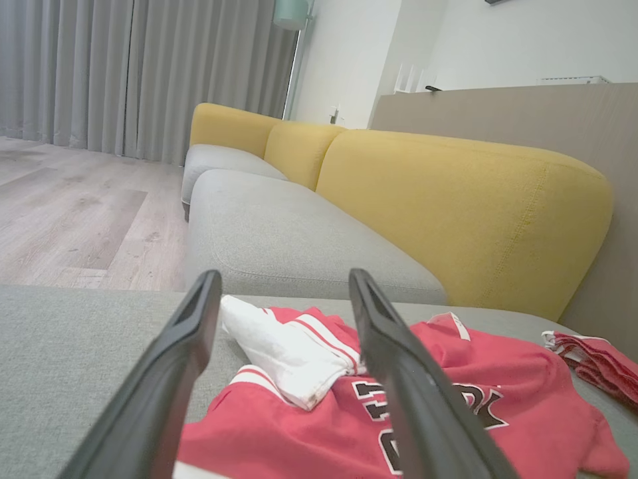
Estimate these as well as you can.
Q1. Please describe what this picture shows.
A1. A two-fingered gripper is positioned over a red and white garment lying on a grey seat, with a yellow-backed sofa, a wood-look floor and curtains beyond it.

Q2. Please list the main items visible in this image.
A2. Sofa, garment, folded cloth, curtains, floor, gripper fingers

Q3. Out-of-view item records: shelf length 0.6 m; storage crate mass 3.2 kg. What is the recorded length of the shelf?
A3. The recorded length of the shelf is 0.6 m.

Q4. Measure the spot at pixel 45,461 to the yellow backrest at pixel 454,199, straight line. In metres, please.
A4. 0.9 meters

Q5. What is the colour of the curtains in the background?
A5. The curtains are grey.

